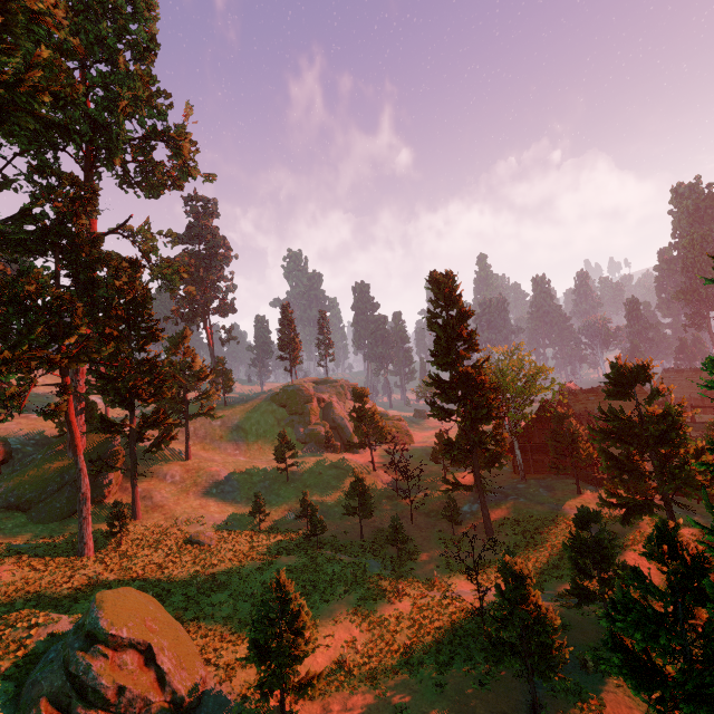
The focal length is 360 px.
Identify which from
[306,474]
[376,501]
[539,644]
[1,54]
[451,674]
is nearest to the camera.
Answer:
[539,644]

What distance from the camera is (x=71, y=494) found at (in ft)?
105

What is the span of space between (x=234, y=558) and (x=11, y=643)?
14097mm

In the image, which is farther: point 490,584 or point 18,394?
point 490,584

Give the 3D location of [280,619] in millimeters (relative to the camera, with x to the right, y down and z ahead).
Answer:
(-3238, 11131, 15125)

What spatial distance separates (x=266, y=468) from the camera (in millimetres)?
45938

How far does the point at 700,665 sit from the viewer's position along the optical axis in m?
9.16

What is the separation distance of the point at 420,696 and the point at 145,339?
3191 centimetres

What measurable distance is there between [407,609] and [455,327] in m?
21.2

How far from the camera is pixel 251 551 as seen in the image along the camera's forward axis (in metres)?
29.0

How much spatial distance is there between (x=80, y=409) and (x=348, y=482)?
29613 mm

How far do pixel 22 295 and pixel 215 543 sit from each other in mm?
22587

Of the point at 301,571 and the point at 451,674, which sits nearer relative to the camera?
the point at 451,674

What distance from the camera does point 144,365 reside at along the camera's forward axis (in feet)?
112

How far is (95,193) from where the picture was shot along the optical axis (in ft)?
100

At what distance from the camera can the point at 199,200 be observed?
2822 inches

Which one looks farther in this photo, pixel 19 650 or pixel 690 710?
pixel 19 650

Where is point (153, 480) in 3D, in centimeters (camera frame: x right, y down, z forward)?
(-2255, 1365, 3953)

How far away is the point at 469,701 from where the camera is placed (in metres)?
15.4

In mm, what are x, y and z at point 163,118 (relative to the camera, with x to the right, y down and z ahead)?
(-17977, -22121, 33156)

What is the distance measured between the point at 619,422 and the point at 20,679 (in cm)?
3271

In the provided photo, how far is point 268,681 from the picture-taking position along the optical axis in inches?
541

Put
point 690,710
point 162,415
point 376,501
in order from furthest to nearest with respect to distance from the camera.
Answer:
point 376,501 → point 162,415 → point 690,710
